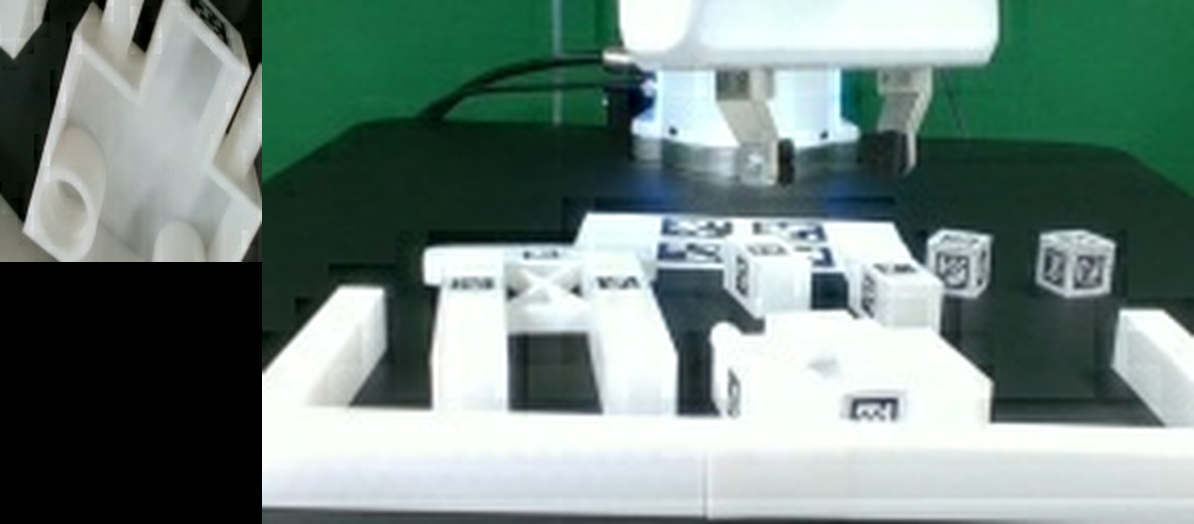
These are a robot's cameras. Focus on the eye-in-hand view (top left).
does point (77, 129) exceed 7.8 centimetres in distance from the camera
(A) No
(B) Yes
(B)
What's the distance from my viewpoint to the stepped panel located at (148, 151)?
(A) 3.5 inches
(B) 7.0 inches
(B)
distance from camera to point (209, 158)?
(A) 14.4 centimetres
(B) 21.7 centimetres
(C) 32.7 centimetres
(A)
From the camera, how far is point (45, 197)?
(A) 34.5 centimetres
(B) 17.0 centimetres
(B)
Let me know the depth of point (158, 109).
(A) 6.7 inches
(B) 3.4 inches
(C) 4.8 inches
(A)
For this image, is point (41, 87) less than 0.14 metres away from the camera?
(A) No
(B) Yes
(A)
